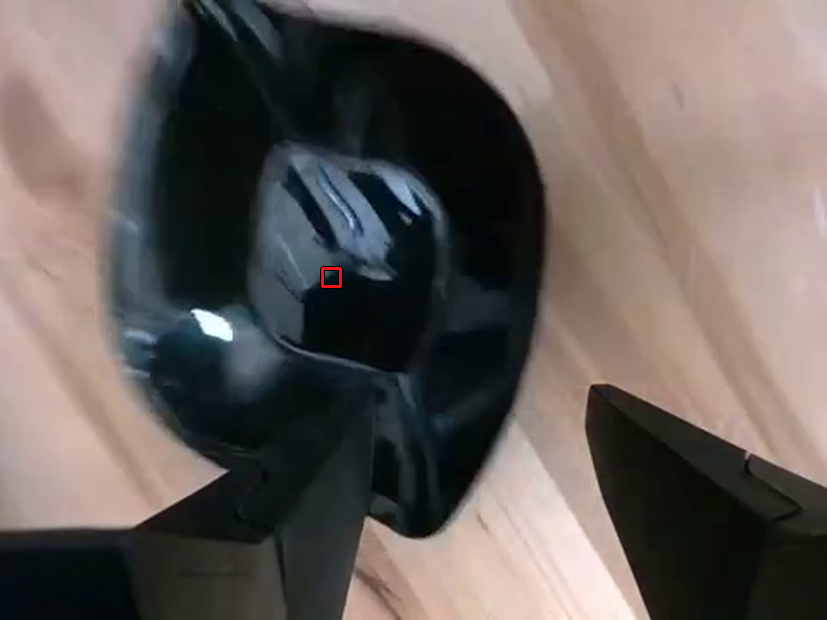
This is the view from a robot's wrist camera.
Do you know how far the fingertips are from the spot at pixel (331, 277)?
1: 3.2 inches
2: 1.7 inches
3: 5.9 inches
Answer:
2
